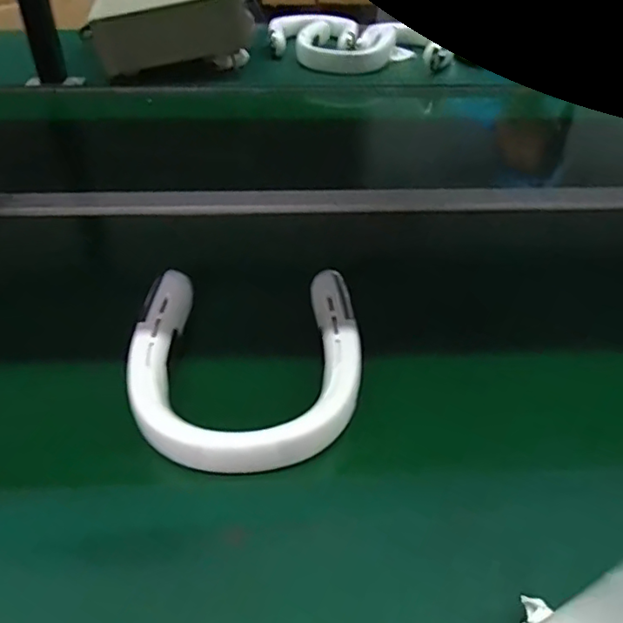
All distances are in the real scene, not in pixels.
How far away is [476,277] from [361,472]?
96.2 centimetres

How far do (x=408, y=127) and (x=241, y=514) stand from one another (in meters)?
1.51

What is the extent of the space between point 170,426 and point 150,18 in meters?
0.87

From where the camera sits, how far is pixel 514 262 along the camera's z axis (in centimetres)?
127.9

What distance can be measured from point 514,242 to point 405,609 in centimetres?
104.0

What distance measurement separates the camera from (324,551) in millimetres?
387

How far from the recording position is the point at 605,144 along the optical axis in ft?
4.24

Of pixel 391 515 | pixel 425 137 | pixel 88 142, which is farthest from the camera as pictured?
pixel 425 137

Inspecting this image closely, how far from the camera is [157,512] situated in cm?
39.7

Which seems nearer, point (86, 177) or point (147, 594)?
point (147, 594)

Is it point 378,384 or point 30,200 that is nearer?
point 378,384

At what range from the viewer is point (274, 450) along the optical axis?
424mm

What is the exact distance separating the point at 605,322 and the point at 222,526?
1.11 m

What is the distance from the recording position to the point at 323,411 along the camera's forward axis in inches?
17.20

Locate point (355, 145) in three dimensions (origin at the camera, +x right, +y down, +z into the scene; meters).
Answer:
(0.132, -0.499, 1.742)

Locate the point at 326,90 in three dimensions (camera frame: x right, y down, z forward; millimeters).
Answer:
(30, -429, 1122)

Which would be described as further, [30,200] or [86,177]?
[86,177]

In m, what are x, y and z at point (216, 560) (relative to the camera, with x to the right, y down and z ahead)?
(-0.062, 0.163, 0.379)

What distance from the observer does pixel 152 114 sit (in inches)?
40.85

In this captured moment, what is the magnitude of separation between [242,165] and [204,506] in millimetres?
915

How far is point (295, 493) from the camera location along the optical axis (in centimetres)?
42.0

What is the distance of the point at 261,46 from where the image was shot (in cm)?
119.5

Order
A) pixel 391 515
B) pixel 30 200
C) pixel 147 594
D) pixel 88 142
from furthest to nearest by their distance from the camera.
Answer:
pixel 88 142 > pixel 30 200 > pixel 391 515 > pixel 147 594
